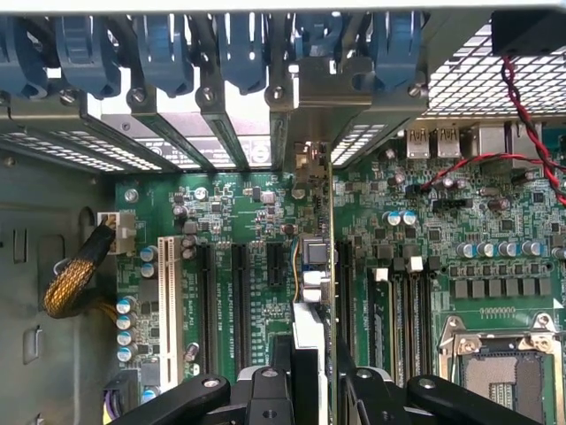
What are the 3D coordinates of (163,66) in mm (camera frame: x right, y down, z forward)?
(-31, -38, 89)

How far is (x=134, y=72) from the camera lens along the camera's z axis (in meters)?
0.10

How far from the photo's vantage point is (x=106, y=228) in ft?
0.55

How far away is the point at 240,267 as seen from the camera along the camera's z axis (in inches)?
8.17

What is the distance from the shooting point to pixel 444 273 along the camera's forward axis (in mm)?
213

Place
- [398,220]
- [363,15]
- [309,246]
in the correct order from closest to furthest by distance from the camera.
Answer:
[363,15] < [309,246] < [398,220]

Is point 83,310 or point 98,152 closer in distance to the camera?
point 98,152

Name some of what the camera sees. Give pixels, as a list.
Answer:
- braided cable (74, 275)
- gpu (317, 265)

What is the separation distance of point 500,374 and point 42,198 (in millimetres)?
269

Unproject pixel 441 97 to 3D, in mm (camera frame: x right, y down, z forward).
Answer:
(71, -53, 153)

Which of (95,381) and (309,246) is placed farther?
(95,381)

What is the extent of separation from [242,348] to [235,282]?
0.132 feet

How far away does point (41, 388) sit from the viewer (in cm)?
15.2

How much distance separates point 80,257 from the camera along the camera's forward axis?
146mm

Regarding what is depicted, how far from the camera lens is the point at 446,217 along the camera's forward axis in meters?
0.21

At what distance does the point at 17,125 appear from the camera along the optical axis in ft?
0.35

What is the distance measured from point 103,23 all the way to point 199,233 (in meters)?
0.14
